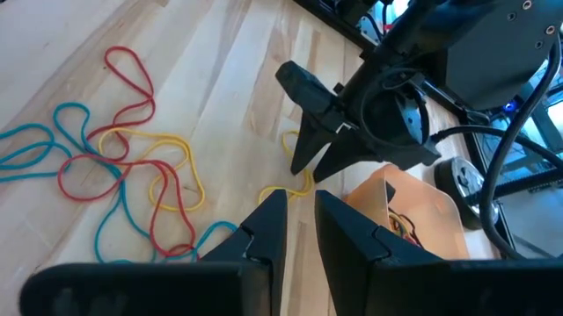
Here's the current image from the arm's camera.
Between the point at (230, 161) and the point at (59, 232), the one that lies farther from the camera is the point at (230, 161).
The point at (283, 102) sits 14.7 in from the camera.
A straight line from the point at (303, 228) to the point at (59, 232) would be 8.0 in long.
Of the point at (303, 228) and the point at (289, 89), the one sitting further away is the point at (303, 228).
Of the point at (33, 17) and the point at (470, 218), the one farther from the camera is the point at (470, 218).
